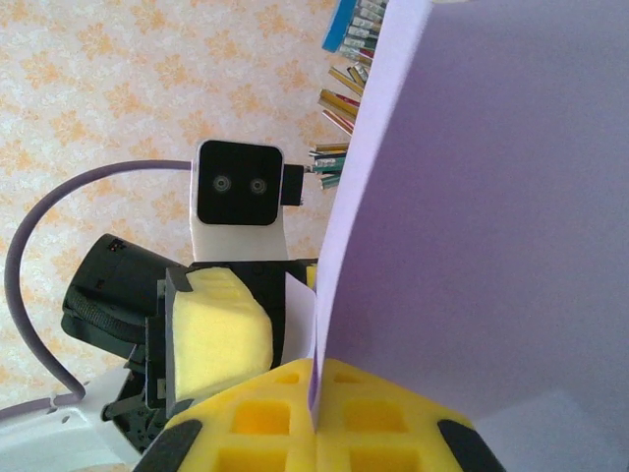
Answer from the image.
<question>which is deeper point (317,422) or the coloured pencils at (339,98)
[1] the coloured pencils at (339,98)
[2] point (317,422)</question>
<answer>1</answer>
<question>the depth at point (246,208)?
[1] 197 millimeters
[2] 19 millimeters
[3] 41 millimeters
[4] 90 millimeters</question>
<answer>1</answer>
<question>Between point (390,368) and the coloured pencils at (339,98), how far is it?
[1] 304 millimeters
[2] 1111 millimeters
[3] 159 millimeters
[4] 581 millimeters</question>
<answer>1</answer>
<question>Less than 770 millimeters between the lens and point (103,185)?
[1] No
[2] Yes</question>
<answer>2</answer>
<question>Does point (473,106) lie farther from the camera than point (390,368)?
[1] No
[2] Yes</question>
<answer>1</answer>
